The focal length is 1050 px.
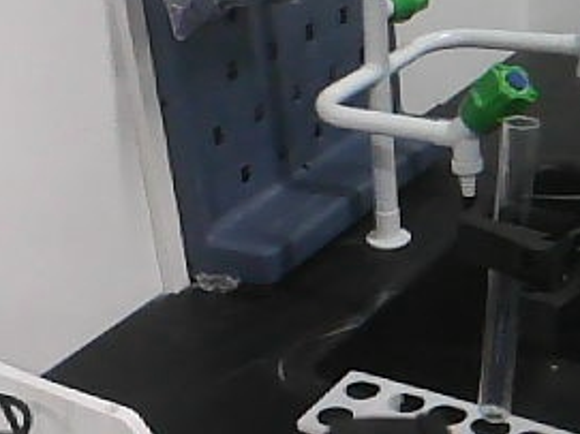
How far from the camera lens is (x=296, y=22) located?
1.124 metres

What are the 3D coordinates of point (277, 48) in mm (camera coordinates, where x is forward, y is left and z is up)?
(1102, 12, 176)

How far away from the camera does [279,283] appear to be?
3.450 feet

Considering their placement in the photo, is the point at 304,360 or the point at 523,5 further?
the point at 523,5

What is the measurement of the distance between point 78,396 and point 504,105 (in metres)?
0.379

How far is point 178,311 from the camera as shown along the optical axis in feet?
3.338

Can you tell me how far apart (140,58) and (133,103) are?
4.4 cm

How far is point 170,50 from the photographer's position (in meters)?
0.967

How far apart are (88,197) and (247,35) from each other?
9.44 inches

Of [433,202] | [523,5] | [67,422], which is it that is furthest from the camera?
[523,5]

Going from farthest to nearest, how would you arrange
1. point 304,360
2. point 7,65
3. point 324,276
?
point 324,276 > point 304,360 > point 7,65

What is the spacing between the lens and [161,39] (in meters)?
0.959

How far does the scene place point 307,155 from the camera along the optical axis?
3.884 ft

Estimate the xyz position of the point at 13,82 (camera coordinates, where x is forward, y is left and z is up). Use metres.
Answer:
(0.861, 0.229, 0.112)

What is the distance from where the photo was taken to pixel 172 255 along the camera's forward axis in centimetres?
104.6

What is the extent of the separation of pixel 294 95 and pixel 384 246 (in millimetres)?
193

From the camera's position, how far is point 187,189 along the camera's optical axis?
40.42 inches

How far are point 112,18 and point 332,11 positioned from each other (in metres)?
0.318

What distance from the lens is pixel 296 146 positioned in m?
1.165

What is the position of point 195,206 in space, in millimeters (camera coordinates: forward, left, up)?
(1034, 91, 10)

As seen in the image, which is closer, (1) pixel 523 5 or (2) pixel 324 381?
(2) pixel 324 381

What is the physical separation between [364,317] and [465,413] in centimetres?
31.3

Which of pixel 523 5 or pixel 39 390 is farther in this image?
pixel 523 5
